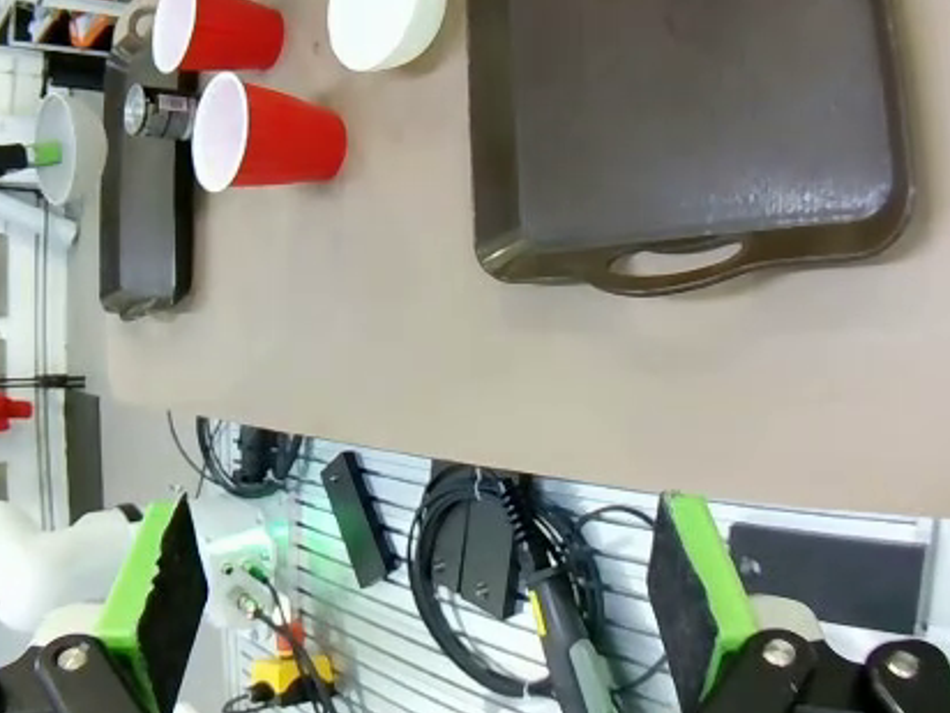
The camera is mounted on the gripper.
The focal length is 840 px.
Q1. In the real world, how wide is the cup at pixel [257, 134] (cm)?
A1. 7.7 cm

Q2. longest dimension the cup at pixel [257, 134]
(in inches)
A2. 5.1 in

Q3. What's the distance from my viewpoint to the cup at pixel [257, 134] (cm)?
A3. 64.0 cm

